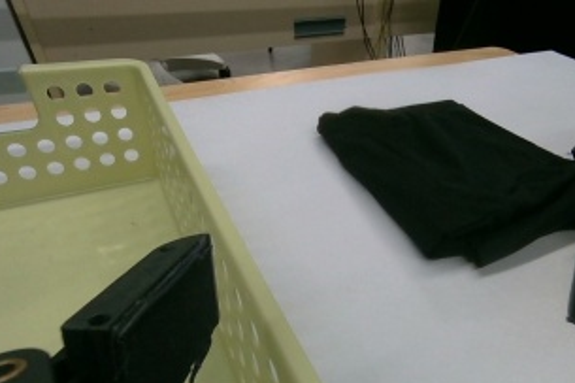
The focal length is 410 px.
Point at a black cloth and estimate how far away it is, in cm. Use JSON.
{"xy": [477, 193], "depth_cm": 28.8}
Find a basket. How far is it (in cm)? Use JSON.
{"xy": [80, 189], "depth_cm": 27.7}
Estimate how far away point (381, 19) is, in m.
1.571
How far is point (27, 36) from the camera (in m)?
1.073
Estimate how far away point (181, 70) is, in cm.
183.5
